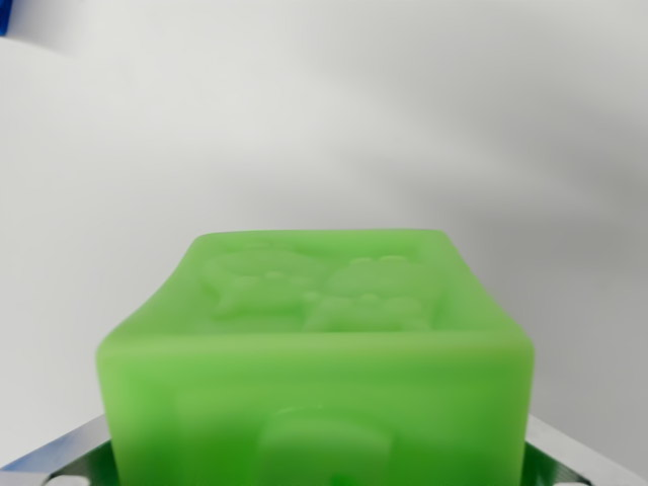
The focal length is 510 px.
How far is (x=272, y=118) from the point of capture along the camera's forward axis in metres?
0.24

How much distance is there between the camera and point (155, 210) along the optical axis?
253 millimetres

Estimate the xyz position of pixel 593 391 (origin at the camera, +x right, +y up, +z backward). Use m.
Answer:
(0.142, -0.080, -0.280)

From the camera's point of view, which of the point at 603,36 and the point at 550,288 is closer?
the point at 603,36

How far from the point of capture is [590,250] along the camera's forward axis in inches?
10.15

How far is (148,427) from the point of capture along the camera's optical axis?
0.08m

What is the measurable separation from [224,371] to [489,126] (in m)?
0.20

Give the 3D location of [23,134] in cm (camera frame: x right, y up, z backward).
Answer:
(-14.5, 5.2, -24.3)

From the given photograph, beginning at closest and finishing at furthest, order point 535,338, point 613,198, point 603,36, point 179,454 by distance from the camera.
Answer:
point 179,454 → point 603,36 → point 613,198 → point 535,338

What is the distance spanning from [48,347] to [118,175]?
10.3cm

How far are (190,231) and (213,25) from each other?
0.10m

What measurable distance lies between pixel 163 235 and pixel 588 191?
20.9 centimetres

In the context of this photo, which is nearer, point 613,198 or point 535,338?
point 613,198

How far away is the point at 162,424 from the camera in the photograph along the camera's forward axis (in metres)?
0.08

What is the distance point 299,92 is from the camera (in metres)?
0.24

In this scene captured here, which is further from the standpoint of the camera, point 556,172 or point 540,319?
point 540,319

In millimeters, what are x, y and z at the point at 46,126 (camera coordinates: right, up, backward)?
(-134, 55, -242)

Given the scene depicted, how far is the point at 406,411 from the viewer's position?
0.07 m

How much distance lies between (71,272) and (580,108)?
260 mm

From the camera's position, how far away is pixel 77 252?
0.849ft

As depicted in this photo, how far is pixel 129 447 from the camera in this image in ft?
0.26

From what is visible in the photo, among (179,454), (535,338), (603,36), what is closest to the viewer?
(179,454)
